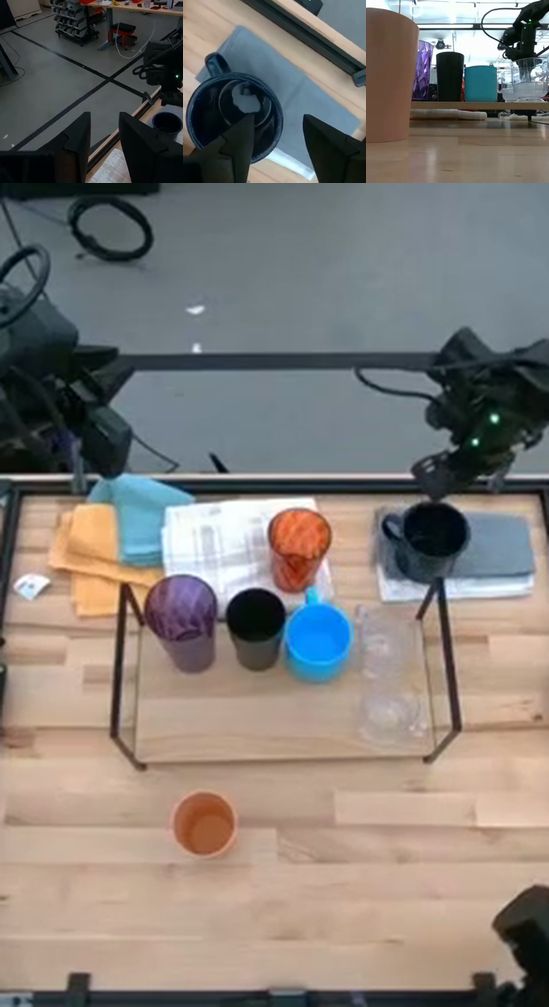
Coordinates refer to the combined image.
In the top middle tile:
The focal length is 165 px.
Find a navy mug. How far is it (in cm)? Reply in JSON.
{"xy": [234, 116], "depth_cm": 23.0}
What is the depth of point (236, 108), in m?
0.233
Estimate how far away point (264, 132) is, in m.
0.196
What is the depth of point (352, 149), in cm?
6.3
